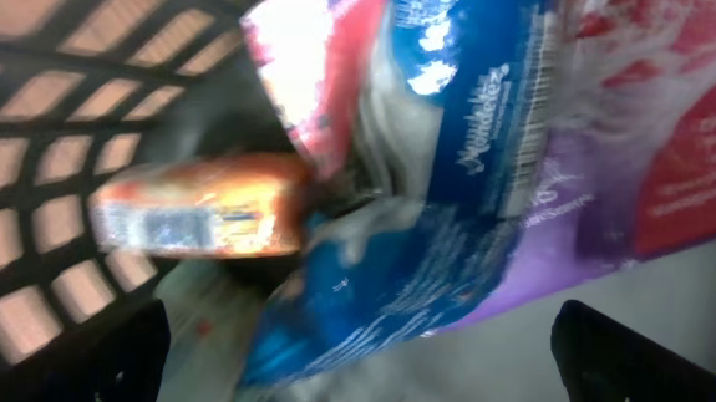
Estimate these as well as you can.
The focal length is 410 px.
[request] Tell me the sideways distance I'd have to cover to line up with the barcode seen at <527, 154>.
[reply] 3.4 centimetres right
[request] What's the z-distance of the barcoded blue packet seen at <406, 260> from the camera?
[reply] approx. 8.5 centimetres
[request] How far away from the viewer does the barcode seen at <527, 154> sit?
[reply] approx. 7.9 centimetres
